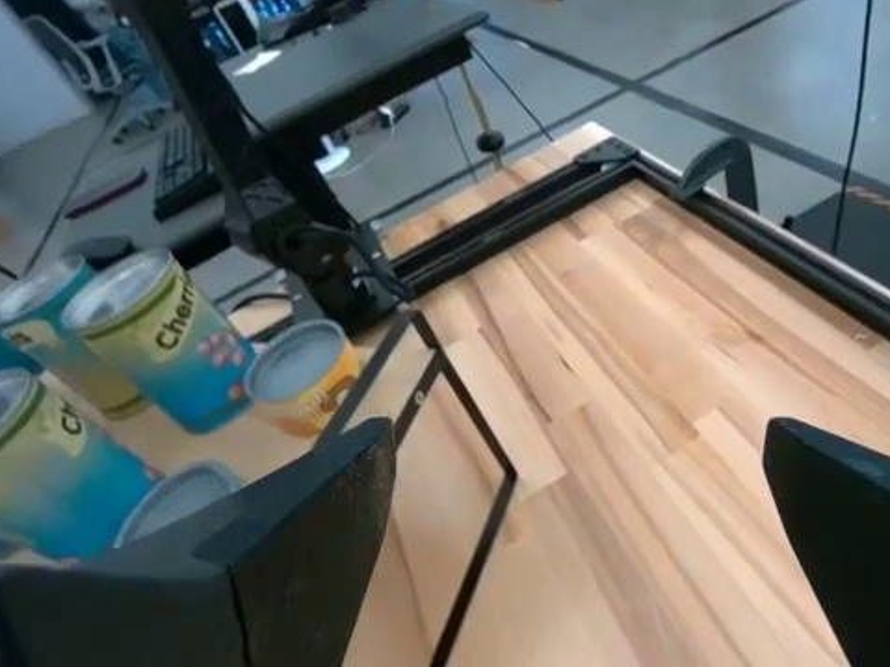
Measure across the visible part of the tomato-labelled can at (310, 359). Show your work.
Actual size ≈ 6.7 cm
Edges: (271, 422), (334, 323)
Size in the image = √((334 - 271)² + (422 - 323)²) = 117 px
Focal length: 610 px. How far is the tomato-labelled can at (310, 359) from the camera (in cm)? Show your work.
Depth = focal length × actual size / size in the image = 610 × 6.7 / 117 = 34.9 cm
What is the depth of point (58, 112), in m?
5.06
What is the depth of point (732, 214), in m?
0.58
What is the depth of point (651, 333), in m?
0.53
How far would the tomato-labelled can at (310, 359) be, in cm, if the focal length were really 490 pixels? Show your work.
Depth = focal length × actual size / size in the image = 490 × 6.7 / 117 = 28.1 cm
